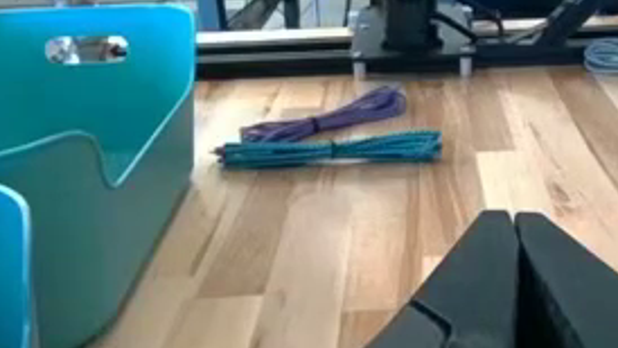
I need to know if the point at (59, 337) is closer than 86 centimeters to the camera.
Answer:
yes
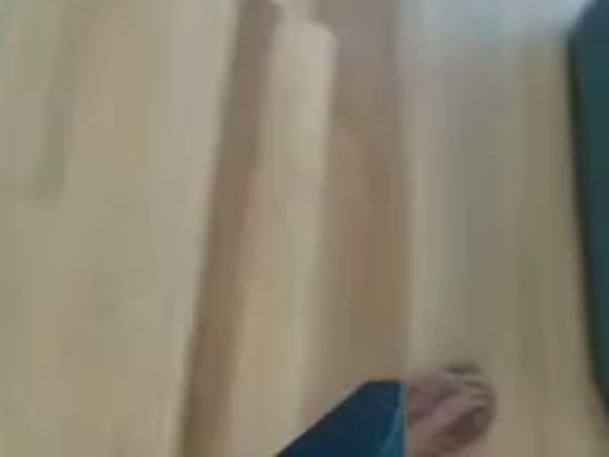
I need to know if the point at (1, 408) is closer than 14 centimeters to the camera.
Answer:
no
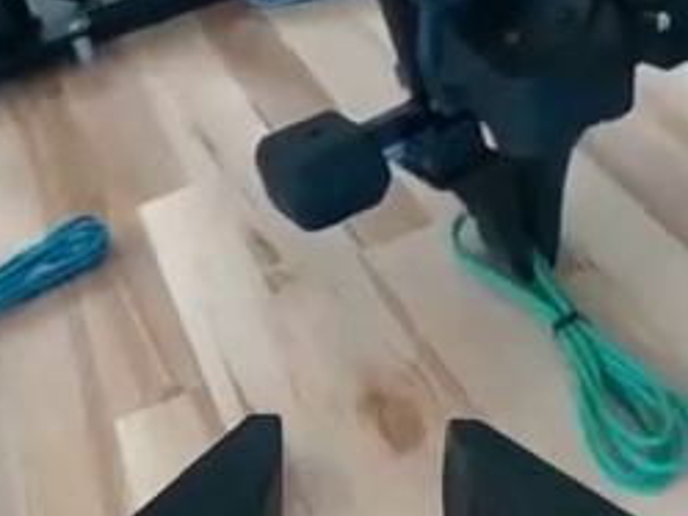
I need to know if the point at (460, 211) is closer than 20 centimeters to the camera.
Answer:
no
